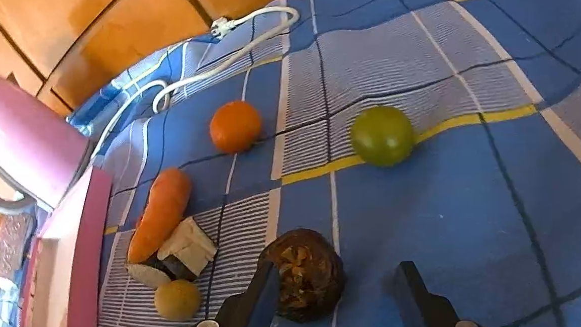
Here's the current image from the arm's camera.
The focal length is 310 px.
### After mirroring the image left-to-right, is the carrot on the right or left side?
right

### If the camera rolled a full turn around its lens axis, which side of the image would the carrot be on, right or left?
left

